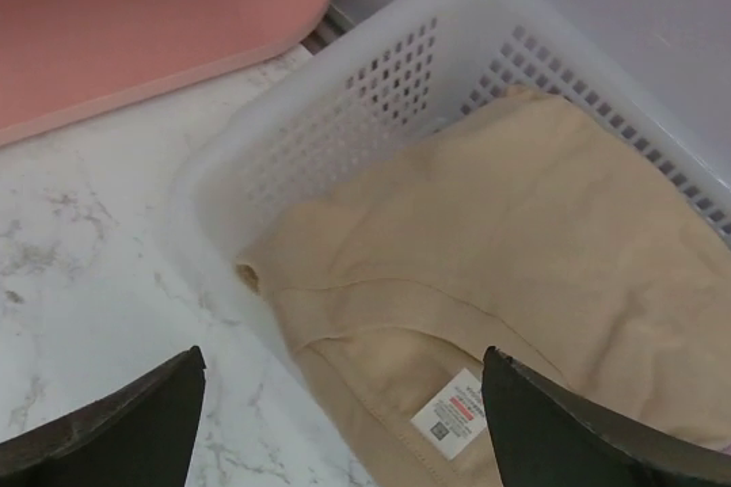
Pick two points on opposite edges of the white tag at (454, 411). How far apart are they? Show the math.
Real span ~ 2.5 cm
Opposite edges: (438, 394), (478, 436)
Apparent span = sqrt((478 - 438)**2 + (436 - 394)**2) = 58 px
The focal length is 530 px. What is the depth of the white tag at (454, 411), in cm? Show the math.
Distance = focal length * real span / apparent span = 530 * 2.5 / 58 = 22.8 cm
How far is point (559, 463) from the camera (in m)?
0.098
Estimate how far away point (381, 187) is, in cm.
28.4
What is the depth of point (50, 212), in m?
0.360
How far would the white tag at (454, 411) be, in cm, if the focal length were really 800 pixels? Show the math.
Distance = focal length * real span / apparent span = 800 * 2.5 / 58 = 34.5 cm
